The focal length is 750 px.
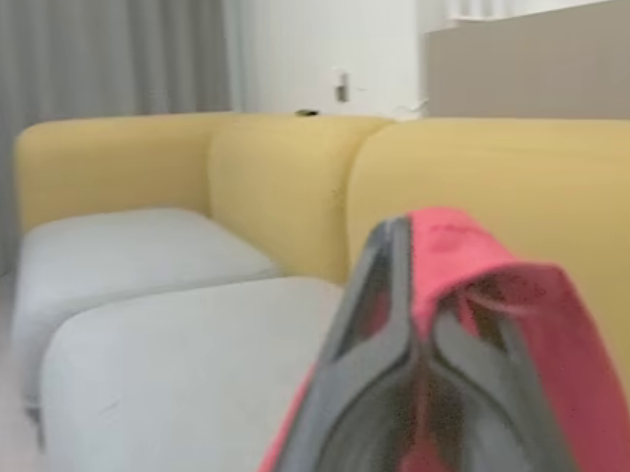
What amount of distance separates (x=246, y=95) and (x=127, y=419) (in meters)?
2.545

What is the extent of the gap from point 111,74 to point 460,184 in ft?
8.416

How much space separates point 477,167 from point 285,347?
0.407 meters

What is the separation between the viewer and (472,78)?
1.690 metres

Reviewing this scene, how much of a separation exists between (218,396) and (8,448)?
0.947 metres

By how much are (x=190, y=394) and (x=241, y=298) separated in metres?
0.442

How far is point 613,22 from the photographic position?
1.246 metres

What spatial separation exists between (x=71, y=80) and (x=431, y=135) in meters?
2.392

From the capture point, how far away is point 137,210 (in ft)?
8.383

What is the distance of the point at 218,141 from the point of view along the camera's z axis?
2.582 metres

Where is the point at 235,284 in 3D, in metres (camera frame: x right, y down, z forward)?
(-0.153, 0.095, 1.542)

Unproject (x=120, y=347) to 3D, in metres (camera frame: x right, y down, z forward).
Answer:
(-0.291, 0.168, 1.206)

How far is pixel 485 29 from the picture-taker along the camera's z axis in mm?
1626

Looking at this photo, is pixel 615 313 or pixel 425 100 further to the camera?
pixel 425 100

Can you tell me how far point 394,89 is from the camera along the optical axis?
79.90 inches

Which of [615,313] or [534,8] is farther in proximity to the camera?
[534,8]

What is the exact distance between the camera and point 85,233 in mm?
2234

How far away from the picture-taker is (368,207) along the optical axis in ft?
5.015

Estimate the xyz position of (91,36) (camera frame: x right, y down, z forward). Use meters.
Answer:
(-0.964, -0.875, 3.366)

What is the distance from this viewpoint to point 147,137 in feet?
8.741
